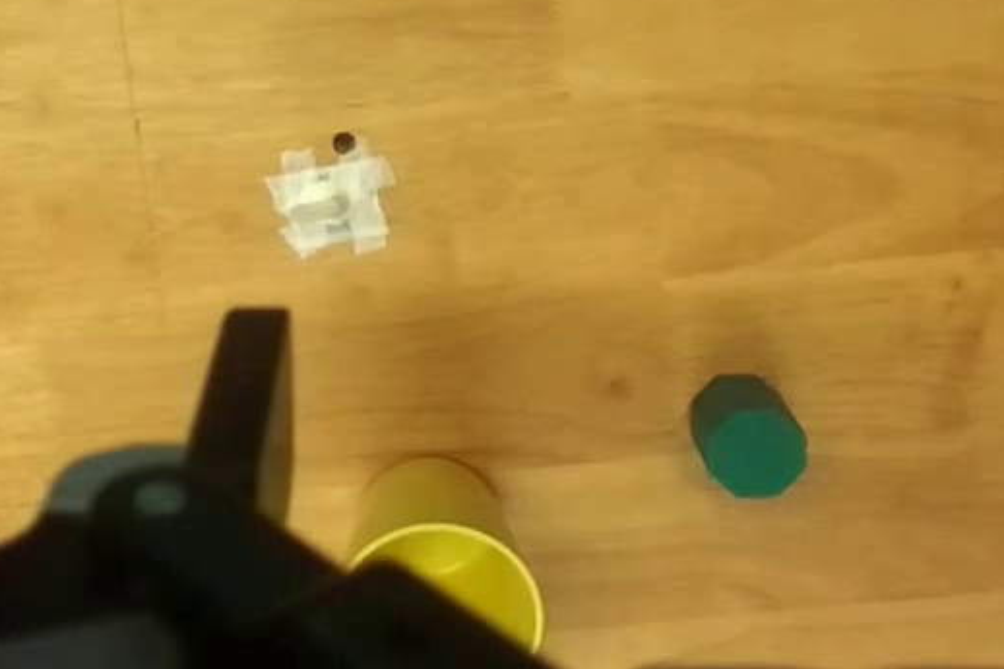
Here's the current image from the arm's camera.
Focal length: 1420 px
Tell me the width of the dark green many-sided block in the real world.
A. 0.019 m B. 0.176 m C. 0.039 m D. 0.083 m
C. 0.039 m
